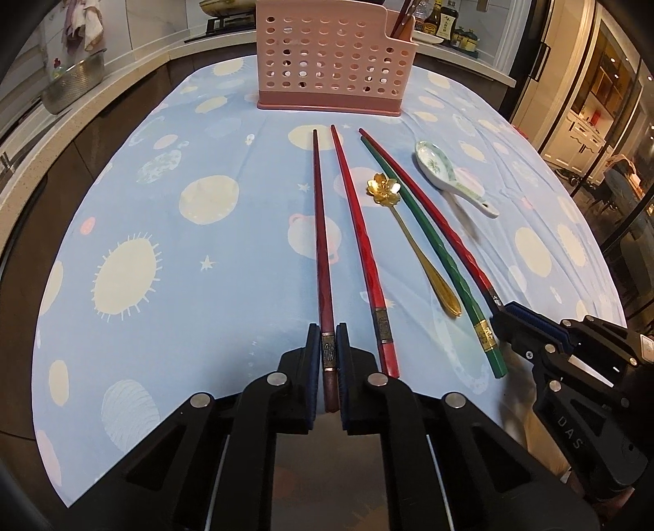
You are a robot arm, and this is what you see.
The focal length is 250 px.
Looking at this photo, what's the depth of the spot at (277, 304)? 13.5 cm, roughly.
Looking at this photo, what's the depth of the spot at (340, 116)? 25.8 cm, roughly.
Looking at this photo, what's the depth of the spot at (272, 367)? 11.7 cm, roughly.
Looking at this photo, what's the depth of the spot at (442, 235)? 17.3 cm, roughly.
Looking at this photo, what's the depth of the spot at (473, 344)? 13.0 cm, roughly.
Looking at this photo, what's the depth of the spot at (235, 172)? 18.9 cm, roughly.
